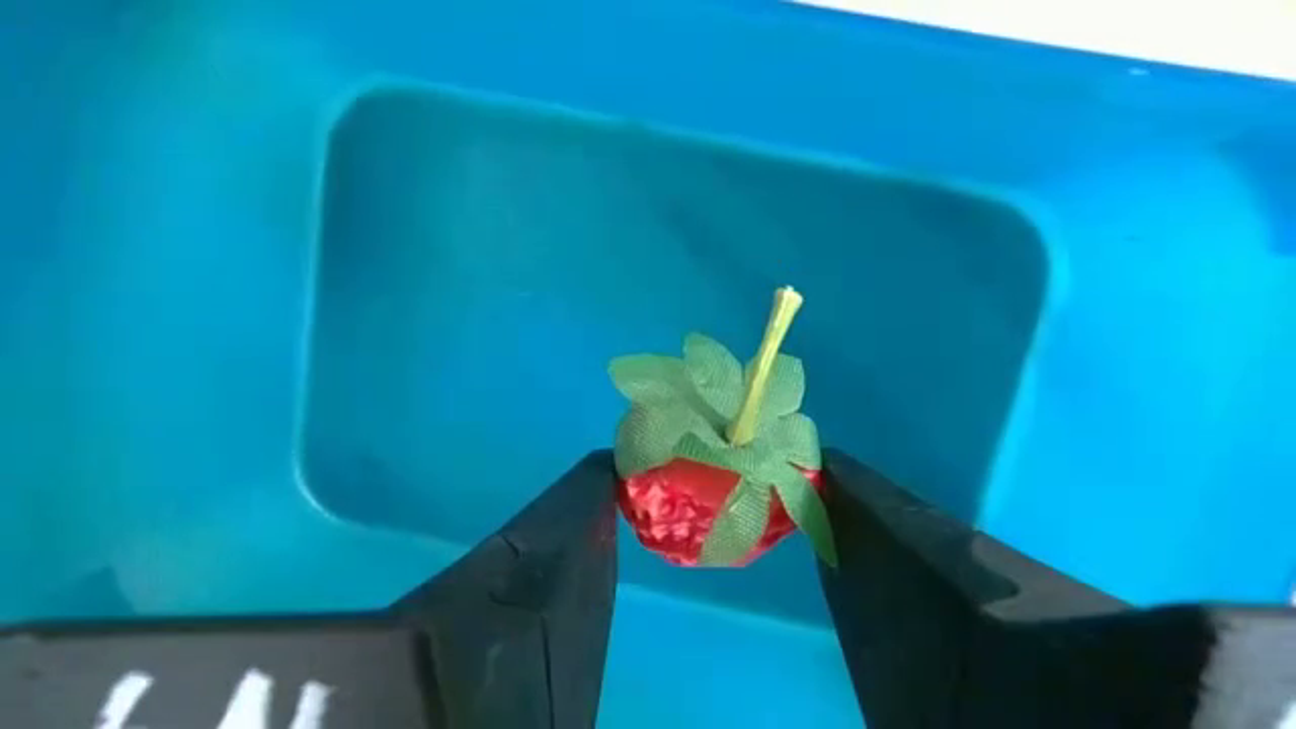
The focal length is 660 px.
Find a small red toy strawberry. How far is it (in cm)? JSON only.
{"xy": [717, 442], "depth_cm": 9.6}
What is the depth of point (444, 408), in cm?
16.1
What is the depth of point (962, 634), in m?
0.061
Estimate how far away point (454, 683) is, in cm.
4.2
